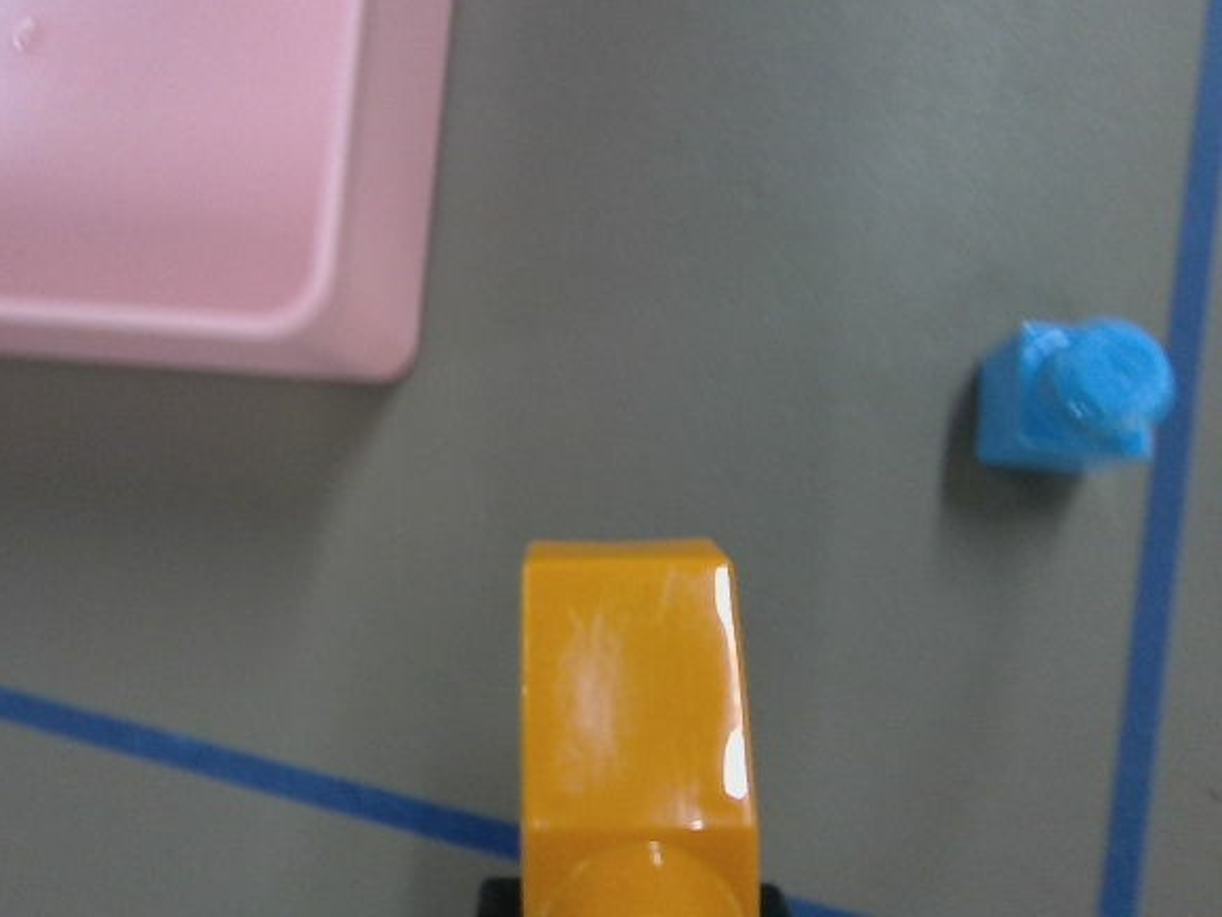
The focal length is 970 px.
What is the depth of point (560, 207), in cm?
31.2
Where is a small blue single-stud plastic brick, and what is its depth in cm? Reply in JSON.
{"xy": [1075, 396], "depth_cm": 24.1}
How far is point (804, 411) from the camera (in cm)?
29.2
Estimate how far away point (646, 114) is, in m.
0.31
